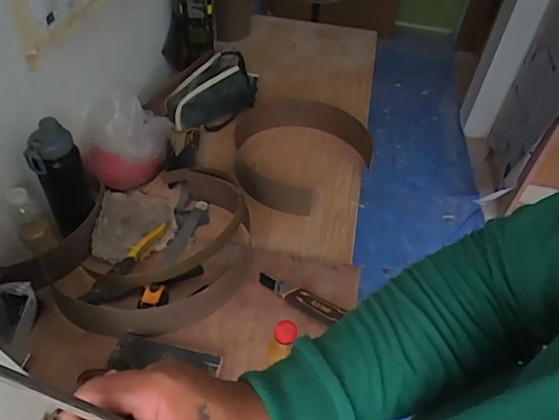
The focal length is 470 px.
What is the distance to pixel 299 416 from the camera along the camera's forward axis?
0.984ft

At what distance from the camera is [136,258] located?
2.897 ft

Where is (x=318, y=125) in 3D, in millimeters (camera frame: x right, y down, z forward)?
(103, -221, 1221)

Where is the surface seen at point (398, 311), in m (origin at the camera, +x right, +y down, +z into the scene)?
(0.088, 0.076, 0.346)

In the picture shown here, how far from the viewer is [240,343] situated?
2.571 ft

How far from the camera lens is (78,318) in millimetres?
796

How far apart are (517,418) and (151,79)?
1.28 meters

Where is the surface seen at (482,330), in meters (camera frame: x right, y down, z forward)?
(0.149, 0.088, 0.341)

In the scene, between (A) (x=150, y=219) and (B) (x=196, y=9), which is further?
(B) (x=196, y=9)

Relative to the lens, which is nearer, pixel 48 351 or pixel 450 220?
pixel 48 351

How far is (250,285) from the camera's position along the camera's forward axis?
2.867 feet

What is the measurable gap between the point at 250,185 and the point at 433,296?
0.70 m

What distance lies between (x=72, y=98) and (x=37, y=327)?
428mm

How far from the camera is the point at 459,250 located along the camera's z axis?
1.259 feet

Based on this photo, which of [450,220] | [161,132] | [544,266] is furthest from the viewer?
[450,220]

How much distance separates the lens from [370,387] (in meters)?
0.32

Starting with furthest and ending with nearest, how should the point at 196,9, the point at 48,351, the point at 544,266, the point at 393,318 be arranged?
the point at 196,9 → the point at 48,351 → the point at 393,318 → the point at 544,266

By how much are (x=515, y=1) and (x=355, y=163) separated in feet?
3.49

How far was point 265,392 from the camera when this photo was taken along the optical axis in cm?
29.9

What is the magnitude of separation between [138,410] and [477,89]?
1.98 m

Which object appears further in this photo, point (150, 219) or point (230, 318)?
point (150, 219)

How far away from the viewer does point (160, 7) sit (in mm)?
1215

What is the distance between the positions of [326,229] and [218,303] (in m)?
0.28
